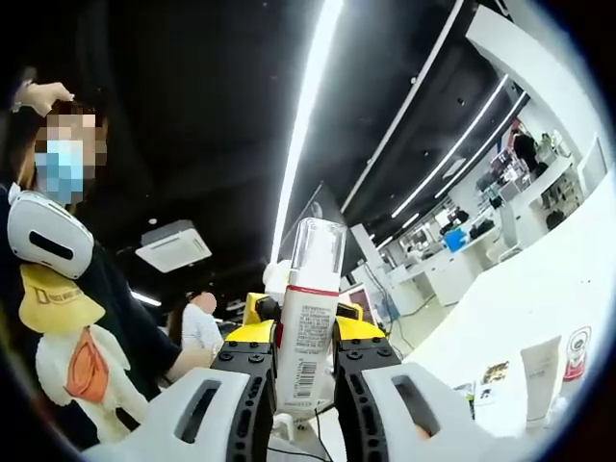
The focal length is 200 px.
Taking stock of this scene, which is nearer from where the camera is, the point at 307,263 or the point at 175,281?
the point at 307,263

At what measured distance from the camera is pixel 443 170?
4371 mm

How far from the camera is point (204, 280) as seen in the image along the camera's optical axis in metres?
3.927

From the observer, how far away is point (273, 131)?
6.519ft

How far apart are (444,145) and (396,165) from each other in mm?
1478

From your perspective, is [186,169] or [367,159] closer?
[186,169]

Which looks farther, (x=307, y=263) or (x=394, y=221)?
(x=394, y=221)

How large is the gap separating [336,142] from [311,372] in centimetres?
281.9

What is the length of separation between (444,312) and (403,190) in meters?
3.147

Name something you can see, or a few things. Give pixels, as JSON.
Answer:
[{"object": "upright white tube", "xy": [542, 380]}]

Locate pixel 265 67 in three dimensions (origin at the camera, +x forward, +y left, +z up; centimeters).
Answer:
(132.9, 34.6, 143.4)

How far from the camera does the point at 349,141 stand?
2.616 m

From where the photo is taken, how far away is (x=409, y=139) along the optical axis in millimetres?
2923

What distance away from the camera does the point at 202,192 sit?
7.181 ft

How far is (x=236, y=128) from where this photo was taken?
5.750 feet

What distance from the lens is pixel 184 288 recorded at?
3.798 m

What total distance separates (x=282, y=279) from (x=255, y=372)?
0.180 meters

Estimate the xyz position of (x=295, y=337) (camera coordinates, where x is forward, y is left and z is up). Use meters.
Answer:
(0.098, 0.005, -0.056)
